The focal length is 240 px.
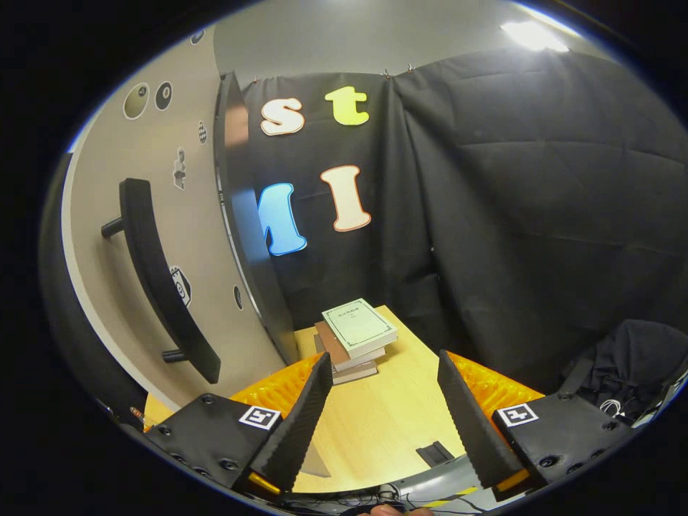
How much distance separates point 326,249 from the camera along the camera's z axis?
943 millimetres

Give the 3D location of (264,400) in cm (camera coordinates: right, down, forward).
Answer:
(-4.3, 7.7, 8.7)

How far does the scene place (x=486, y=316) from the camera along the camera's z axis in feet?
2.429

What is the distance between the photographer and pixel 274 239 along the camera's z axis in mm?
858

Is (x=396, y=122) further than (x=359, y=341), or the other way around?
(x=396, y=122)

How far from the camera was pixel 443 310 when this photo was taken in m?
0.954

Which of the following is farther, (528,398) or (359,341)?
(359,341)

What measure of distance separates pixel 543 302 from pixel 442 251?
46.2 centimetres

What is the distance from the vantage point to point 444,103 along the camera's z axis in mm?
647

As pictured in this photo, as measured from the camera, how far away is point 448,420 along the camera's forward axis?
1.345 ft

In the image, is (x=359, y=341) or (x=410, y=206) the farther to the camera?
(x=410, y=206)

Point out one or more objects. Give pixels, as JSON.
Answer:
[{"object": "door", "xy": [152, 236]}, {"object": "dark bag", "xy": [632, 362]}]

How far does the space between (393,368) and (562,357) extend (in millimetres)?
681

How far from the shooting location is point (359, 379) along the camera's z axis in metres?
0.639

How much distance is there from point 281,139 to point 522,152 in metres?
0.892

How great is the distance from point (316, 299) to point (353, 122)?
35.86 inches

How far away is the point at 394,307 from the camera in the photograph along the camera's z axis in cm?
108.3

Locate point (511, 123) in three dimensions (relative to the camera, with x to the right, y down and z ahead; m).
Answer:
(0.526, -0.528, 0.478)
